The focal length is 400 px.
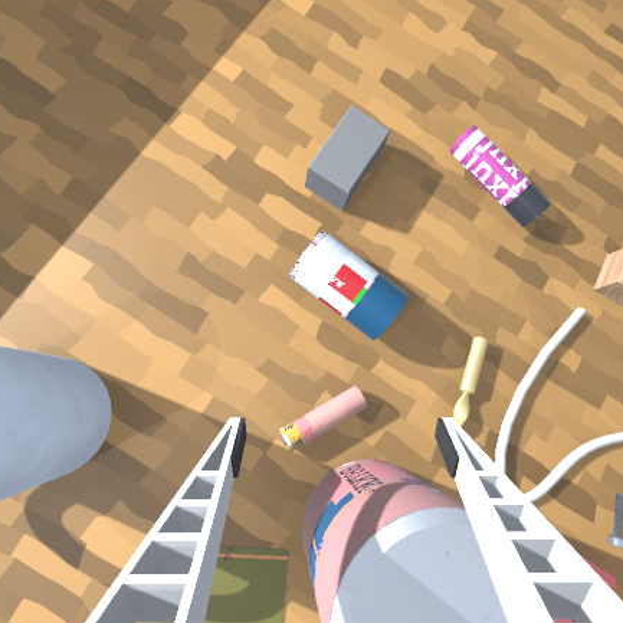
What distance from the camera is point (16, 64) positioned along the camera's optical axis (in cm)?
25.9

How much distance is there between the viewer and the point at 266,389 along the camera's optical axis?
234mm

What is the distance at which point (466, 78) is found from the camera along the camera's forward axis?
11.51 inches

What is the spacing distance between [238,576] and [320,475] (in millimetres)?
68

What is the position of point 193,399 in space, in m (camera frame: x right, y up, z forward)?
(-0.067, -0.051, 0.228)

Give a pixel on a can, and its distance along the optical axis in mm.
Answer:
[410, 607], 118 mm

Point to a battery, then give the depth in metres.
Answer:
[323, 419], 0.220 metres

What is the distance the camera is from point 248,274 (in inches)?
9.72

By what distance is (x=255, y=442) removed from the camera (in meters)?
0.23

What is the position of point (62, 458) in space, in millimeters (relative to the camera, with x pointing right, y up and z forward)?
(-111, -66, 178)

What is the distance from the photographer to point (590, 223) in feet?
0.92

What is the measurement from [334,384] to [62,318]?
15.9 centimetres

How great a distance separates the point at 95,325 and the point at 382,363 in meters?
0.17

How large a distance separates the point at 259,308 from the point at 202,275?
39 millimetres

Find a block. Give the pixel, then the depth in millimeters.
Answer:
(346, 157), 242 millimeters

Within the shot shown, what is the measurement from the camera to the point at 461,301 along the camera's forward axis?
258mm

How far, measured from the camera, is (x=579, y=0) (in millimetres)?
317
